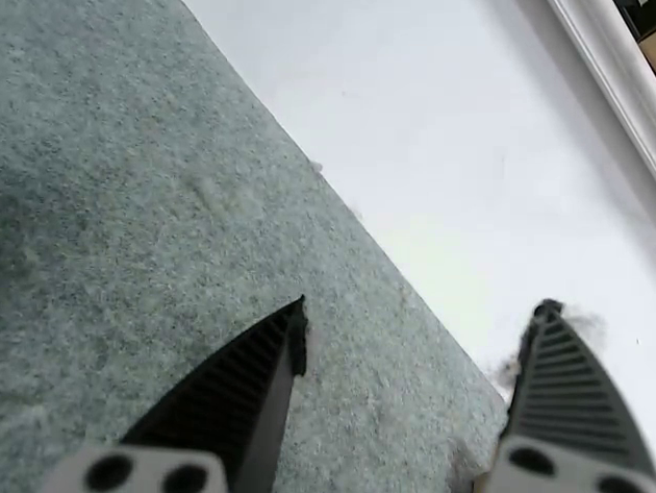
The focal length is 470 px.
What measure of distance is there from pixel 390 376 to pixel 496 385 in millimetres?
220

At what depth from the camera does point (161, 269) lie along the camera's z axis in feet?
0.81

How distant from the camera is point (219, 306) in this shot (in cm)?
26.7

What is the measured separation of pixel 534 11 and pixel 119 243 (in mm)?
342

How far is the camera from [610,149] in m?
0.39

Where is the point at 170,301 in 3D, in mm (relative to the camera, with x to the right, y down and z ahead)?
(-81, 28, 242)

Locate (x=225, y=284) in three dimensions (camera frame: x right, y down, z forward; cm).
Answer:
(-6.1, 2.2, 28.0)

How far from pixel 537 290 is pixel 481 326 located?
2.77 inches

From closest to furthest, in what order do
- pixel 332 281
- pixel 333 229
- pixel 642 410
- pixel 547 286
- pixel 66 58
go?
pixel 66 58 < pixel 332 281 < pixel 333 229 < pixel 547 286 < pixel 642 410

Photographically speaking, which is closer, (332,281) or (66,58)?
(66,58)

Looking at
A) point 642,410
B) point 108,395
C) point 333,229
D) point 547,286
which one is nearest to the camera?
point 108,395

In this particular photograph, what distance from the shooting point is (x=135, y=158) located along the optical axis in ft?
0.90

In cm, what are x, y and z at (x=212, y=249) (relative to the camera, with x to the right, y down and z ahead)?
(-7.0, 0.2, 28.7)

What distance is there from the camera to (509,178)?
16.68 inches

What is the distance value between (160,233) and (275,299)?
0.09 meters

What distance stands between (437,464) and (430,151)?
262 mm

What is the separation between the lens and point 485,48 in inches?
15.00

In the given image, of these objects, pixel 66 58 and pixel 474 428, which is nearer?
pixel 66 58

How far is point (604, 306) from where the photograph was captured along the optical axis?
0.46 metres

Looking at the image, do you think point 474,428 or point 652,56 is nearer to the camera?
point 652,56

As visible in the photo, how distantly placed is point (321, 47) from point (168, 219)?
22.8 centimetres

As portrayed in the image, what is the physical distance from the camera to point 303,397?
282mm

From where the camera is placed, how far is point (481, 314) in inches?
19.50
